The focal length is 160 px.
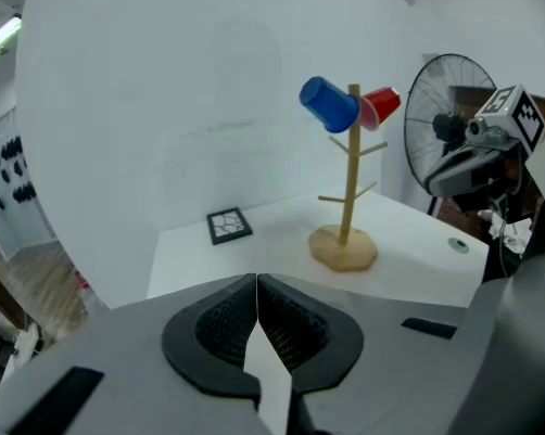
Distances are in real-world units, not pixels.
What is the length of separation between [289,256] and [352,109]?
314 mm

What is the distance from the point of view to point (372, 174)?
829 millimetres

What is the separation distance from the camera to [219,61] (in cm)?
32.4

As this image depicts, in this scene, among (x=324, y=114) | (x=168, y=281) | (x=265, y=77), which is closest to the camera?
(x=324, y=114)

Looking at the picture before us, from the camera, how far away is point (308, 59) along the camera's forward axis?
1.385ft

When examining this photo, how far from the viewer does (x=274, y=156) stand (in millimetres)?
535

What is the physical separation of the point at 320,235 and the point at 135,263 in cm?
62.8

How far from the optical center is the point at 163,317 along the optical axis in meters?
0.053

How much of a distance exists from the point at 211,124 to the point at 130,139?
0.235 m

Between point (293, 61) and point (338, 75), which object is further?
point (338, 75)

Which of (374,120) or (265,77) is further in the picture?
(265,77)

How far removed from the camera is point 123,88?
0.244m

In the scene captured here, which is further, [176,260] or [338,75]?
[338,75]

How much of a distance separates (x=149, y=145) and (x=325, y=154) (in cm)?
62.6

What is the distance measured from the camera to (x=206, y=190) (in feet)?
1.592

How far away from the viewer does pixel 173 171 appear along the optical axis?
1.358 feet

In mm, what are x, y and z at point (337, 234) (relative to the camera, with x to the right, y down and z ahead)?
(164, 46, 412)

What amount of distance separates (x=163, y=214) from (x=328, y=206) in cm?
54.7

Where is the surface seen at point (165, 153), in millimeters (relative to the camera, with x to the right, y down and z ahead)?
(-301, -176, 381)

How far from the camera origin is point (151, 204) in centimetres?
42.2

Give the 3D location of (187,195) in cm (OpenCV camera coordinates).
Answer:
(-26.4, -6.3, 46.4)

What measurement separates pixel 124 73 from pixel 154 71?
0.087m

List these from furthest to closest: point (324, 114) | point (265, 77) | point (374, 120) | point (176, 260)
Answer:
1. point (265, 77)
2. point (176, 260)
3. point (374, 120)
4. point (324, 114)
